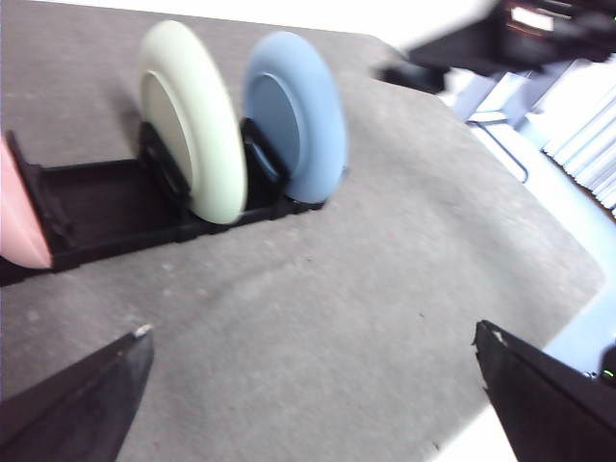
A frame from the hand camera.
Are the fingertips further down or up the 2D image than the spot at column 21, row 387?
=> up
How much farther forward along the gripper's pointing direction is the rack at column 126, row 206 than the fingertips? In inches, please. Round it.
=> 14
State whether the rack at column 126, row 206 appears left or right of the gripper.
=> left
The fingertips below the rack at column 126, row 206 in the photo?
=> yes
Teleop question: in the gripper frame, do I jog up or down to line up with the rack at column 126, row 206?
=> down
